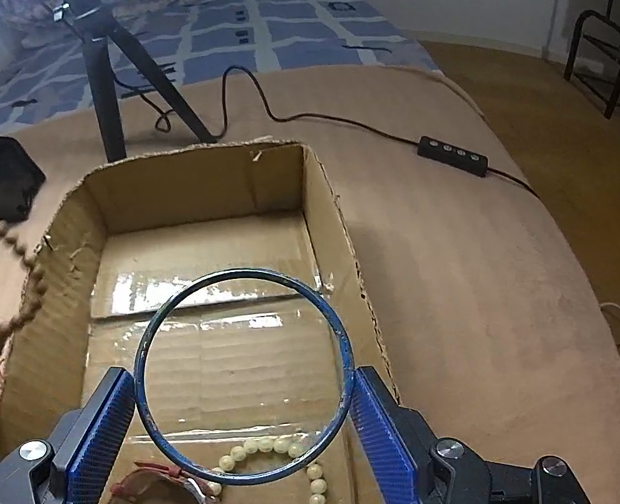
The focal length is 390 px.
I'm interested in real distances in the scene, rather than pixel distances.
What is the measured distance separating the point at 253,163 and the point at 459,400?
0.196 meters

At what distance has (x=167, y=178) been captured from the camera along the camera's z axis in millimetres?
248

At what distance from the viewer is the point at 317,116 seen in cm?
38.2

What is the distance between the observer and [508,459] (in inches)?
6.89

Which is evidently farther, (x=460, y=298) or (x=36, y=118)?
(x=36, y=118)

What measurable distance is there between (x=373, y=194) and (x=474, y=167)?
0.108 m

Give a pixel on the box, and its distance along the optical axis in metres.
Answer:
[349, 257], 0.188 metres

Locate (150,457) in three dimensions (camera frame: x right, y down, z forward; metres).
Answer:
(-0.080, 0.108, 0.168)

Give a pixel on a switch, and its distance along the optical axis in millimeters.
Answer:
[454,153], 333 millimeters

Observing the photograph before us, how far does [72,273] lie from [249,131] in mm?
227

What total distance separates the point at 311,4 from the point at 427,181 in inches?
27.43

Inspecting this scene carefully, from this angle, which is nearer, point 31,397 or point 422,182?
point 31,397

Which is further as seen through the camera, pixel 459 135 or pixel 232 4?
pixel 232 4

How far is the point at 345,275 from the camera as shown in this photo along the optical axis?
195mm

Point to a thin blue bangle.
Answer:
(149, 338)

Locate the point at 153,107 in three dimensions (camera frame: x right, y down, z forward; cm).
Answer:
(-18.3, -17.8, 41.5)

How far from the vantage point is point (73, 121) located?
414 mm

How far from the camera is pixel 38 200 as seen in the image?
0.314 m

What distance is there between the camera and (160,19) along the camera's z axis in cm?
75.0

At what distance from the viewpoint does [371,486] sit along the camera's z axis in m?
0.153
